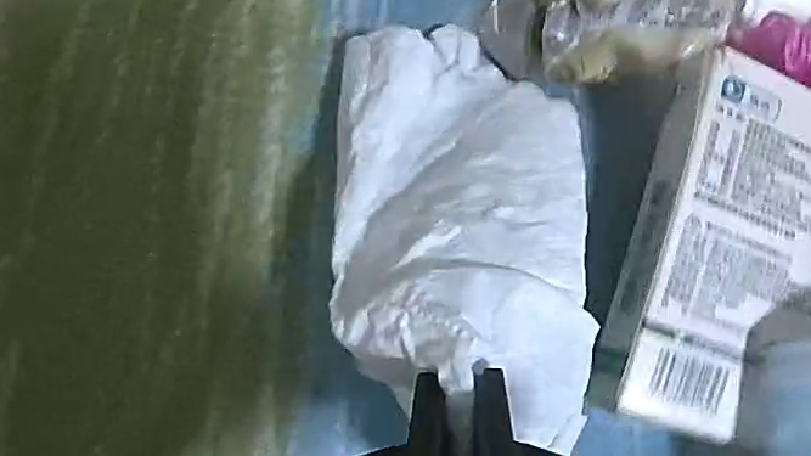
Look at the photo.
Could you check if the white plastic bag at column 461, row 174 is to the left or right of the box at column 765, row 207 in this image?
left
Check this for me: is the white plastic bag at column 461, row 174 wider than 0.96 inches?
yep
